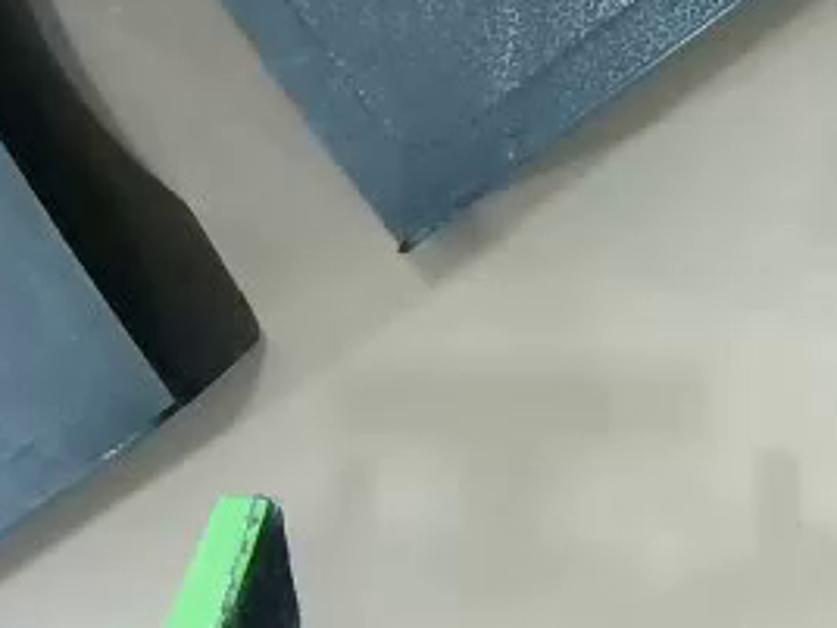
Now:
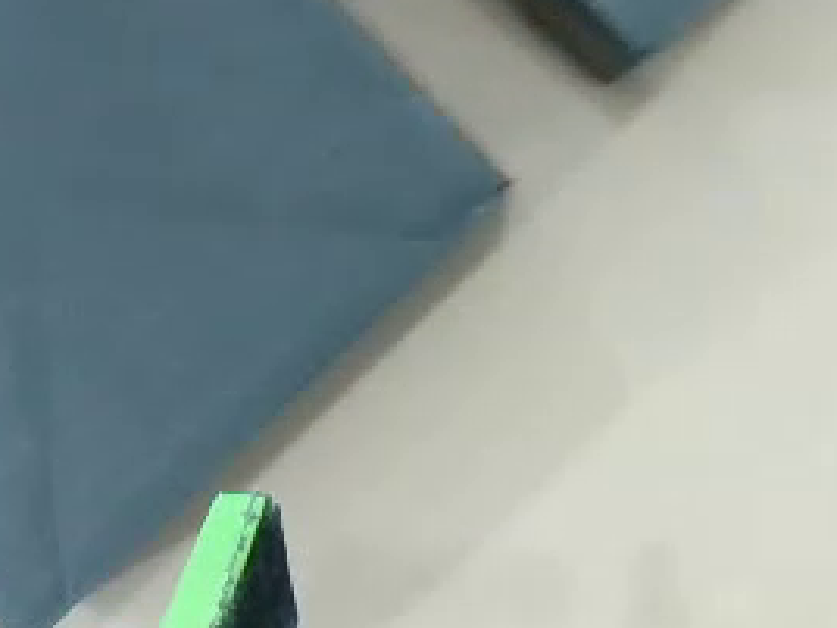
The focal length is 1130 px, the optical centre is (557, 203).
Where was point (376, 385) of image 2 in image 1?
[69, 556]
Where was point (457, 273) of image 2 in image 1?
[179, 442]
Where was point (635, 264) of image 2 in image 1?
[410, 491]
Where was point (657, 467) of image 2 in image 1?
out of view
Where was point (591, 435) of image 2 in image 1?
out of view
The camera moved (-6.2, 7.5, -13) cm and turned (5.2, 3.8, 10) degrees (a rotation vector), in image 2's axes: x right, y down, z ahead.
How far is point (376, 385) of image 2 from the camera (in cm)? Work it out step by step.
In image 1: (69, 556)
Lens distortion: too large to triangulate
Depth by eye ≈ 37.5 cm
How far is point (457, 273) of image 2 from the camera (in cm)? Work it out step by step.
In image 1: (179, 442)
Lens distortion: too large to triangulate
Depth by eye ≈ 37.9 cm
